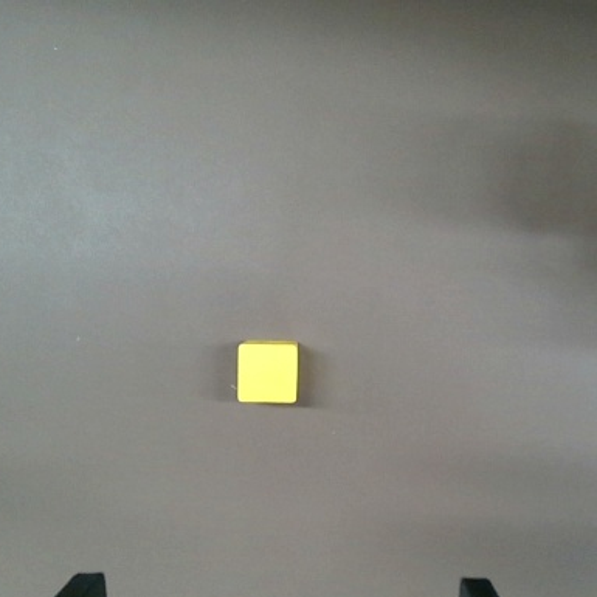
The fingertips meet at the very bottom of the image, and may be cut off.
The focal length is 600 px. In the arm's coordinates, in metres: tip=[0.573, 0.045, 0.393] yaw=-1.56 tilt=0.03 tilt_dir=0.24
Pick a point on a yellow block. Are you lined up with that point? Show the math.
Yellow block: pixel (267, 363)
Where the gripper would land: (315, 403)
Gap right in the picture ≈ -0.038 m
Gap up in the picture ≈ 0.041 m
Picture right, in the arm's axes = (cos(yaw), sin(yaw)) = (cos(-1.56), sin(-1.56)) = (0.011, -1.000)
Picture up, in the arm's axes = (-sin(yaw), cos(yaw)) = (1.000, 0.011)
Move = gap right × picture right + gap up × picture up = -0.038 × (0.011, -1.000) + 0.041 × (1.000, 0.011) = (0.041, 0.038) m
New position = tip + move = (0.573, 0.045) + (0.041, 0.038) = (0.614, 0.083) m
Length of the move = √(0.041² + 0.038²) = 0.056 m
Lined up (within 0.02 m)? 0.056 ≥ 0.02, so no
